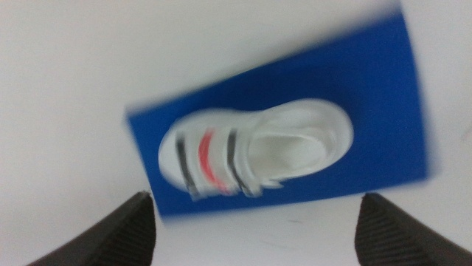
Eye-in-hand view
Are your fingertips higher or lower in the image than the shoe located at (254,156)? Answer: Lower.
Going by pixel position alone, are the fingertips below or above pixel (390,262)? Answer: Above.
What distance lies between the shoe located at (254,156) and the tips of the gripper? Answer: 9.4 centimeters.
